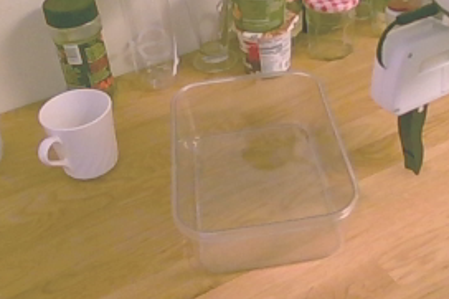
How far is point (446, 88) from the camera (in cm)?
62.7
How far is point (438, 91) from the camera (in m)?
0.623
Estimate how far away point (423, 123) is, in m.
0.646
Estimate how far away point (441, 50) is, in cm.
60.0
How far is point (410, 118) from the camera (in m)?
0.642
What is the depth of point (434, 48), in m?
0.590
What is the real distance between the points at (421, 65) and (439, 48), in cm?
2.2
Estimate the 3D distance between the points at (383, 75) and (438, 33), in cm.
6.1
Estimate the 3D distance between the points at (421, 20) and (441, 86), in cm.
7.5
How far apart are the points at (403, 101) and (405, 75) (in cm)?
2.9
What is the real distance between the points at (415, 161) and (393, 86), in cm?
12.3
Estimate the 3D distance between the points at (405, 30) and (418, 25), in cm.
1.5
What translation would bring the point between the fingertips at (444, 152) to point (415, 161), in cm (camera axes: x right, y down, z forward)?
-3.9, 0.7, -3.5
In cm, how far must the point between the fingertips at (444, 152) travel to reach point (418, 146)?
6.6
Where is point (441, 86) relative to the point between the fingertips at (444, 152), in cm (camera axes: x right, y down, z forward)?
-2.5, -6.8, -9.1
